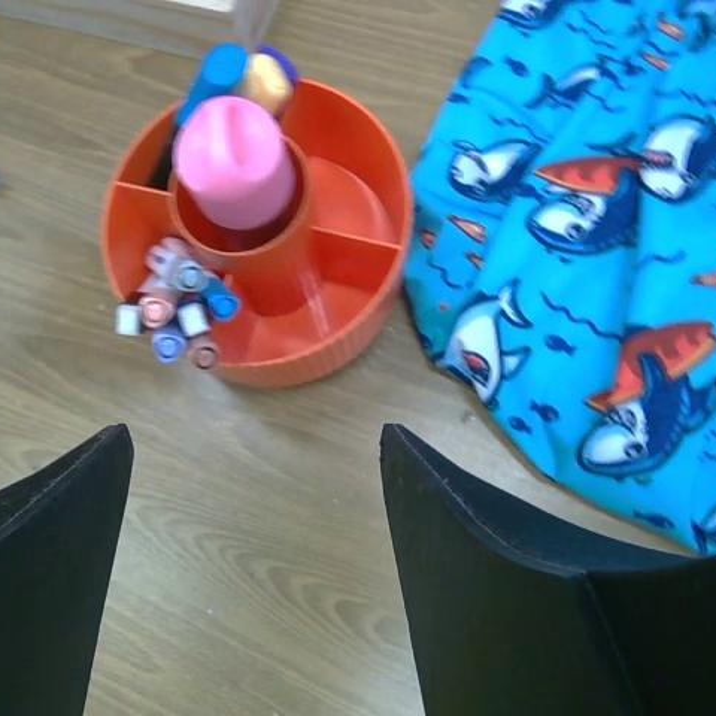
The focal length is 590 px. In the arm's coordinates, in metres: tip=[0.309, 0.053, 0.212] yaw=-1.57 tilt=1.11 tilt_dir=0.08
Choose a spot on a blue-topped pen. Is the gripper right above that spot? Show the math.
Blue-topped pen: pixel (224, 63)
Spot straight below the gripper: (323, 473)
Gap right in the picture ≈ -0.021 m
Gap up in the picture ≈ 0.154 m
Picture right, in the arm's axes = (cos(yaw), sin(yaw)) = (cos(-1.57), sin(-1.57)) = (0.001, -1.000)
Picture up, in the arm's axes = (-sin(yaw), cos(yaw)) = (1.000, 0.001)
Move = gap right × picture right + gap up × picture up = -0.021 × (0.001, -1.000) + 0.154 × (1.000, 0.001) = (0.154, 0.021) m
New position = tip + move = (0.309, 0.053) + (0.154, 0.021) = (0.463, 0.074) m
Length of the move = √(0.154² + 0.021²) = 0.155 m
Lined up (within 0.02 m)? 0.155 ≥ 0.02, so no
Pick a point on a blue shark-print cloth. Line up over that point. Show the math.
Blue shark-print cloth: pixel (579, 264)
Spot straight below the gripper: (323, 473)
Gap right in the picture ≈ 0.143 m
Gap up in the picture ≈ 0.104 m
Picture right, in the arm's axes = (cos(yaw), sin(yaw)) = (cos(-1.57), sin(-1.57)) = (0.001, -1.000)
Picture up, in the arm's axes = (-sin(yaw), cos(yaw)) = (1.000, 0.001)
Move = gap right × picture right + gap up × picture up = 0.143 × (0.001, -1.000) + 0.104 × (1.000, 0.001) = (0.104, -0.143) m
New position = tip + move = (0.309, 0.053) + (0.104, -0.143) = (0.413, -0.090) m
Length of the move = √(0.104² + (-0.143)²) = 0.177 m
Lined up before the move (within 0.02 m)? 0.177 ≥ 0.02, so no
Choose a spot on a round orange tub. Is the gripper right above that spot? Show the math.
Round orange tub: pixel (318, 290)
Spot straight below the gripper: (323, 473)
Gap right in the picture ≈ 0.003 m
Gap up in the picture ≈ 0.099 m
Picture right, in the arm's axes = (cos(yaw), sin(yaw)) = (cos(-1.57), sin(-1.57)) = (0.001, -1.000)
Picture up, in the arm's axes = (-sin(yaw), cos(yaw)) = (1.000, 0.001)
Move = gap right × picture right + gap up × picture up = 0.003 × (0.001, -1.000) + 0.099 × (1.000, 0.001) = (0.099, -0.003) m
New position = tip + move = (0.309, 0.053) + (0.099, -0.003) = (0.408, 0.050) m
Length of the move = √(0.099² + (-0.003)²) = 0.099 m
Lined up (within 0.02 m)? 0.099 ≥ 0.02, so no
